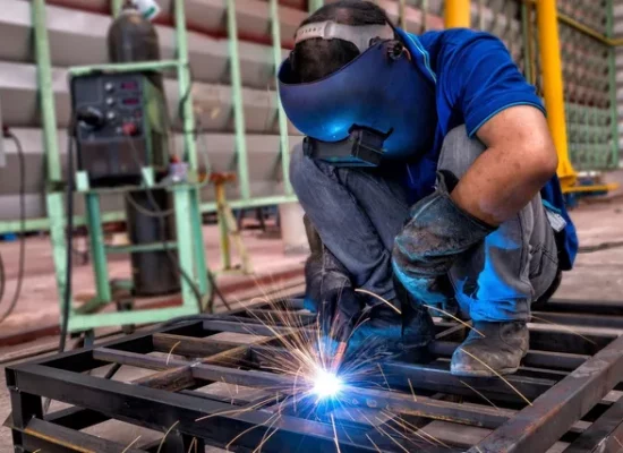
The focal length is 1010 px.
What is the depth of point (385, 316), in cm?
234.6
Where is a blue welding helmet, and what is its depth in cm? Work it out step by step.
Position in the image: (361, 100)
Endpoints: (279, 76), (435, 122)
Size in the image = √((435 − 279)² + (122 − 76)²) = 163 px
True size ≈ 34.1 cm
Depth = focal length × true size ÷ size in the image = 1010 × 34.1 ÷ 163 = 211.3 cm
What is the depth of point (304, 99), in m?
2.090
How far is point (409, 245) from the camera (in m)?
2.077
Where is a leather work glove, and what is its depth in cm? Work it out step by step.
Position in the image: (435, 242)
Endpoints: (415, 298), (457, 180)
Size in the image = √((457 − 415)² + (298 − 180)²) = 125 px
True size ≈ 25.8 cm
Depth = focal length × true size ÷ size in the image = 1010 × 25.8 ÷ 125 = 208.5 cm
